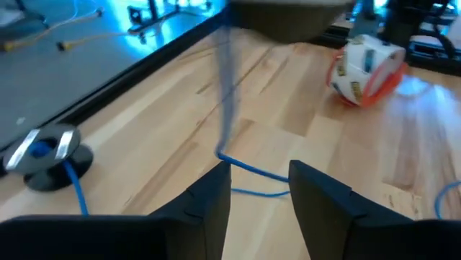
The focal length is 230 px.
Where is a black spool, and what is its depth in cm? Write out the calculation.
Pixel: (40, 167)
Edges: (24, 177), (80, 135)
Size in pixels = sqrt((80 - 24)^2 + (177 - 135)^2) = 70 px
Physical size: about 7.3 cm
Depth = focal length * physical size / size in pixels = 230 * 7.3 / 70 = 24.0 cm
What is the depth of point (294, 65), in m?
0.42
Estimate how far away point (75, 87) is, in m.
1.74
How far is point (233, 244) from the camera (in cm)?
20.4
